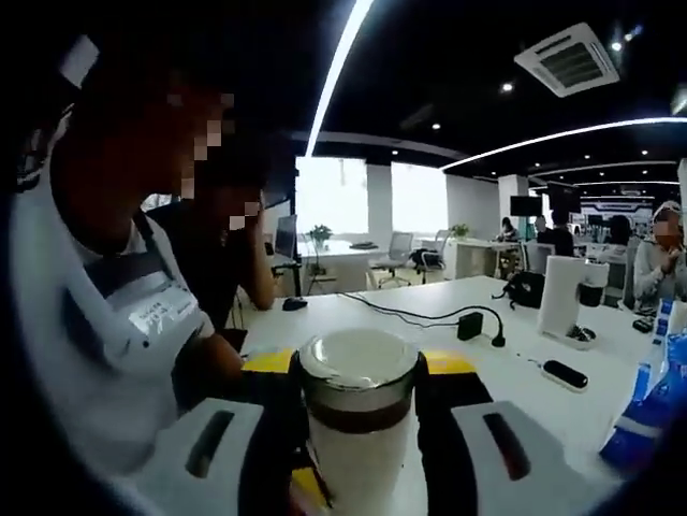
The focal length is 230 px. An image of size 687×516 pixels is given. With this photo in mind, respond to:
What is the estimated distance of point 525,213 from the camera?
3.12 m

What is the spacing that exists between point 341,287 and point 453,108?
3.35m

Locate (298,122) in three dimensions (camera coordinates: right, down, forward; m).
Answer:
(-0.987, -2.257, 3.360)

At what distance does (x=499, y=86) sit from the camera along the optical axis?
6.503 ft

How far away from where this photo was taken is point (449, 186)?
5.43 meters

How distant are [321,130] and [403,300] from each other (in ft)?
13.47

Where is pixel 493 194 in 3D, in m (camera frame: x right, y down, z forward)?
(3.906, -1.670, 5.449)

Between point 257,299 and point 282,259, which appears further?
point 282,259

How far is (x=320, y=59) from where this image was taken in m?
1.91

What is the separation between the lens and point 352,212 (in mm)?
5007

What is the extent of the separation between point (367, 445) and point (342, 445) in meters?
0.01

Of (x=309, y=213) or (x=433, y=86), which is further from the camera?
(x=309, y=213)

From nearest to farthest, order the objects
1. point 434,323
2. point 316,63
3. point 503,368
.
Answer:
point 503,368 → point 434,323 → point 316,63

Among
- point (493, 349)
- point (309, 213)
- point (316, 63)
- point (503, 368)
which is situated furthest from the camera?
point (309, 213)

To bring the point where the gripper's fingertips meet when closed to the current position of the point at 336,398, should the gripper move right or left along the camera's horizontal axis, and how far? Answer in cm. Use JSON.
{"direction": "left", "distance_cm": 1.9}

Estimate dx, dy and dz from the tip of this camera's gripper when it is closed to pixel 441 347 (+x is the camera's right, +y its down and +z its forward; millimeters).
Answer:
(190, 168, 344)

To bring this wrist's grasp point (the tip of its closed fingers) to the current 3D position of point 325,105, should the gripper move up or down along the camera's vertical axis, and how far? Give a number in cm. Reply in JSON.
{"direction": "up", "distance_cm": 205.7}

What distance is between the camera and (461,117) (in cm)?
313.0

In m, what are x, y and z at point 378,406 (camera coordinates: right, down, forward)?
(0.010, 0.066, 0.080)

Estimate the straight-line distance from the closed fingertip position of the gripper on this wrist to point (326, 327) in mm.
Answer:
526

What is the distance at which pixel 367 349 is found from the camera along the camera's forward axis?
0.346ft

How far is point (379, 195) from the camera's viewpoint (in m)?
5.19

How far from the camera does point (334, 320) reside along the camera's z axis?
664 millimetres

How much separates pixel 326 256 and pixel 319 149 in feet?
10.72

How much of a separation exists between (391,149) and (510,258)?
371.3 cm

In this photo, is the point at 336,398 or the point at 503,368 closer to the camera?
the point at 336,398

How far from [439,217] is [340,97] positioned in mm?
3826
